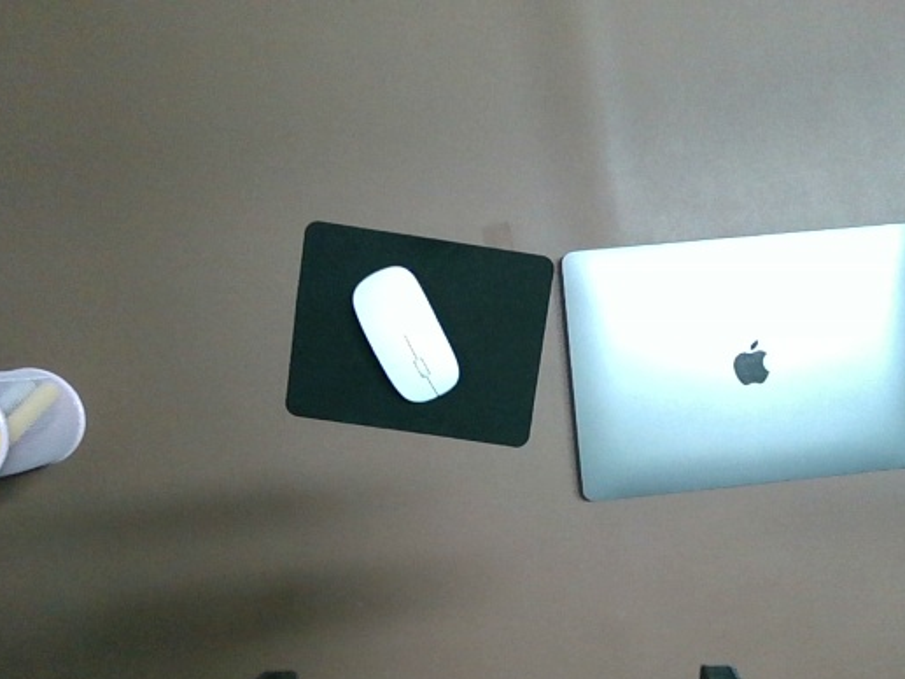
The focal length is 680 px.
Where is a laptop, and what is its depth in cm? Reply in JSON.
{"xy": [753, 359], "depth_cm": 57.8}
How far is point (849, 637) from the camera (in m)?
0.62
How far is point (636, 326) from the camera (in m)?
0.57
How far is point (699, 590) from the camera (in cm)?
60.5
